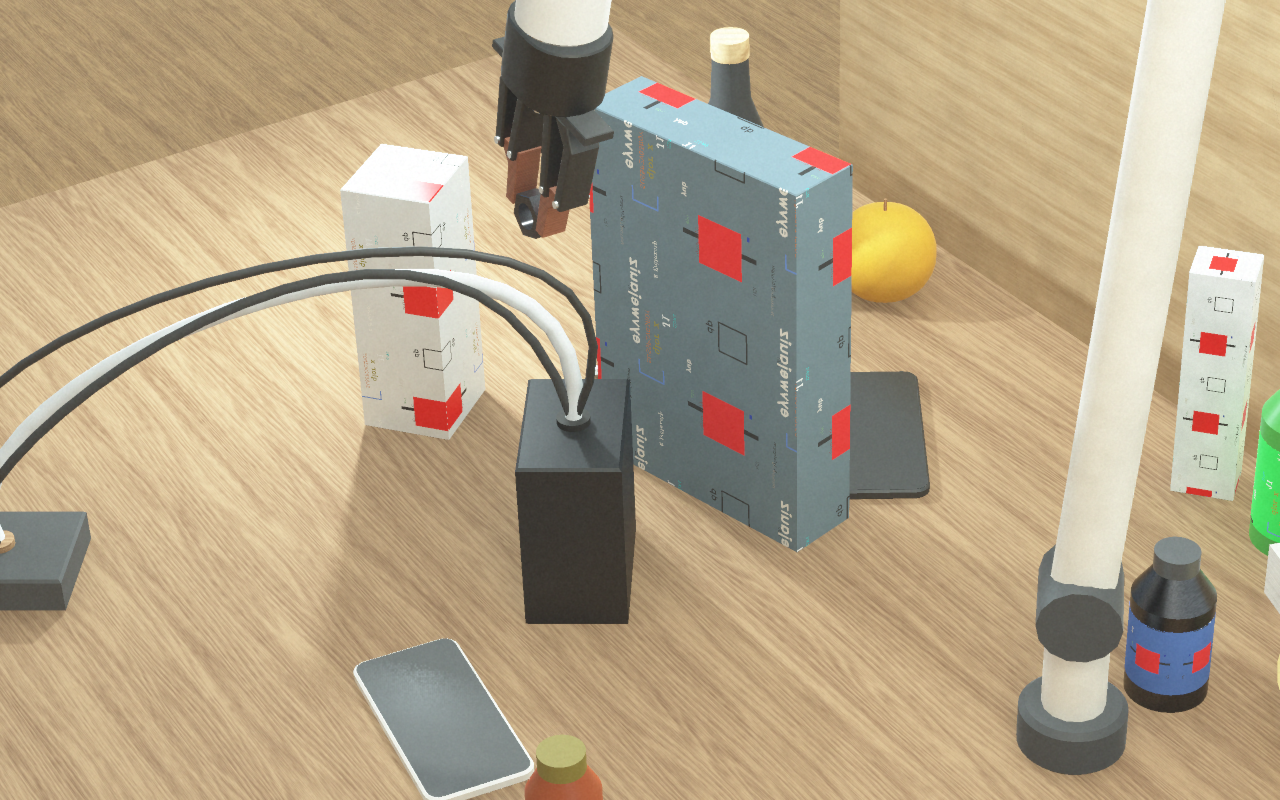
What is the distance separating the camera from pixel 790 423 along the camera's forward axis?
1.937 meters

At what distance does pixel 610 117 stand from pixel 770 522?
12.27 inches

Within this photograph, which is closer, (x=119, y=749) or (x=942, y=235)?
(x=119, y=749)

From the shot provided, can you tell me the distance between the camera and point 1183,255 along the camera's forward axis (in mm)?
2542

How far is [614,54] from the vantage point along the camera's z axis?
8.735ft

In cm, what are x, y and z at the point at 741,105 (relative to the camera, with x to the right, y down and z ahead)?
(7.9, -23.0, 218.7)

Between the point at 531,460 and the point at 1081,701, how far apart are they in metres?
0.396

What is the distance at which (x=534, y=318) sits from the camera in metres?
1.868

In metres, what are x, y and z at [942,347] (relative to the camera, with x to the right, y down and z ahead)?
(0.239, -0.042, 2.214)

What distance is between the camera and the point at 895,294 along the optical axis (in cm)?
224.2

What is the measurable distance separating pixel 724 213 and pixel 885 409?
0.985 feet

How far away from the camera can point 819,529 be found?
200.4cm

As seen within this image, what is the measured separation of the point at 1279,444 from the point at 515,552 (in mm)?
541

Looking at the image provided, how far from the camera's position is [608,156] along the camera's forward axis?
1.957 m

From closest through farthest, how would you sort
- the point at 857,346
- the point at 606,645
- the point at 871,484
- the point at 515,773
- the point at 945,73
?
the point at 515,773
the point at 606,645
the point at 871,484
the point at 857,346
the point at 945,73

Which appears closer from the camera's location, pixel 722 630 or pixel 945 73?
pixel 722 630

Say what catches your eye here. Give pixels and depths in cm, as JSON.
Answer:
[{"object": "bottle", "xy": [1170, 630], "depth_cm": 179.8}, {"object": "box", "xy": [410, 324], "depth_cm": 207.9}]

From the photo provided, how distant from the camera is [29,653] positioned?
6.324 feet
